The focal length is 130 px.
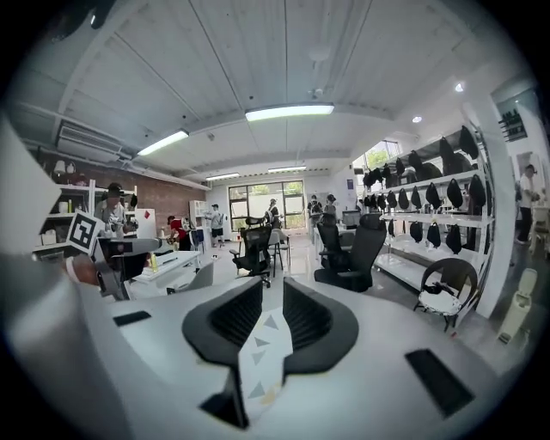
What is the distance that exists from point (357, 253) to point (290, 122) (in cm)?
243.0

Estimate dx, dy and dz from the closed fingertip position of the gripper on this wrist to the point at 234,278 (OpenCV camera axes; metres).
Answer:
(-0.764, 1.163, 2.200)

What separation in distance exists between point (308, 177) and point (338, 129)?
2.350 metres

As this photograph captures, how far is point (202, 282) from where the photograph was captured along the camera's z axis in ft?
3.278

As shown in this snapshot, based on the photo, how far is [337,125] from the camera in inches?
85.46

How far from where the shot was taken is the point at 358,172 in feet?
14.340

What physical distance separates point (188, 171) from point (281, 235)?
3650 millimetres

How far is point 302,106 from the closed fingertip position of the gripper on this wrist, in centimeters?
190.0

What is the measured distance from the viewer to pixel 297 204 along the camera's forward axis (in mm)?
4622

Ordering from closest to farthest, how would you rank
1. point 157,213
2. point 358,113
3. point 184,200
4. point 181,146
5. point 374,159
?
1. point 358,113
2. point 181,146
3. point 157,213
4. point 184,200
5. point 374,159

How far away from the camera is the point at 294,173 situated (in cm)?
459.6

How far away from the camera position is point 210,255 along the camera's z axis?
3683 millimetres

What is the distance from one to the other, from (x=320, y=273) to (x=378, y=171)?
1.834 meters

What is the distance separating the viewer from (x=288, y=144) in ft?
9.831

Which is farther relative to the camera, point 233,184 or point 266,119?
point 233,184

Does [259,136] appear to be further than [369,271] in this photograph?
Yes

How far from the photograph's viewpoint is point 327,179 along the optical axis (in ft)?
14.988

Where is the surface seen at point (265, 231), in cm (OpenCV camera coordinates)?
(-13.5, 24.7, 194.0)

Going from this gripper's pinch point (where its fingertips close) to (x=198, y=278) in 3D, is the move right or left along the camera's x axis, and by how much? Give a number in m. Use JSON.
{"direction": "left", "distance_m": 0.641}

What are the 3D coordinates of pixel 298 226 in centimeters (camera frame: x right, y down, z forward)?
(89.3, 40.6, 463.8)

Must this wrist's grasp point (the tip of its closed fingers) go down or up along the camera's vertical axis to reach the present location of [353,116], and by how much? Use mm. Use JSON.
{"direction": "up", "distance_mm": 1668}

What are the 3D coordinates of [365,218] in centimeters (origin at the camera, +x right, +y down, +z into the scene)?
(104.3, 3.9, 129.7)

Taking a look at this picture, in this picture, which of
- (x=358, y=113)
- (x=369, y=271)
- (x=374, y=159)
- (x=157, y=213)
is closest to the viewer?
(x=369, y=271)

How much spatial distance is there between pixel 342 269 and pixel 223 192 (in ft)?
14.875

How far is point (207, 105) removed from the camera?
145.8 centimetres

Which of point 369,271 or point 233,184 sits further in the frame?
point 233,184

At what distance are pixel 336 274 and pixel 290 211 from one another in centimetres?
341.5
